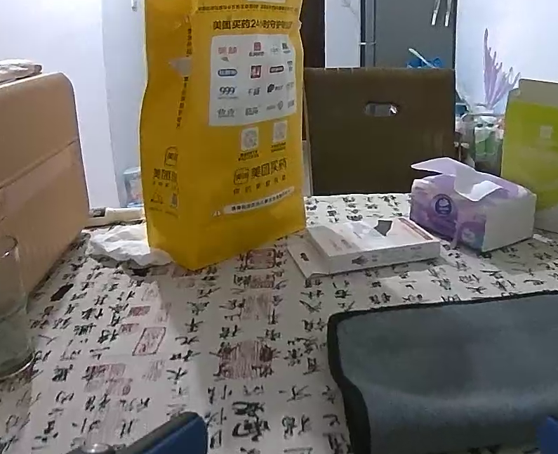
In this image, the depth of the surface at (474, 31) is roughly 254 cm.
The range from the camera to the surface at (179, 159) is 56 cm.
The surface at (467, 235) has a depth from the camera of 57 cm.
The distance from the surface at (439, 263) to the surface at (474, 31) is 242 cm.
Comparing the surface at (339, 181) and the surface at (439, 263), the smaller distance from the camera belongs to the surface at (439, 263).
Measured point to point, the surface at (377, 46) and the surface at (339, 181) are 197 cm apart.
The picture puts the surface at (201, 186) at a depth of 55 cm.
In camera coordinates, the surface at (377, 46) has a depth of 300 cm.
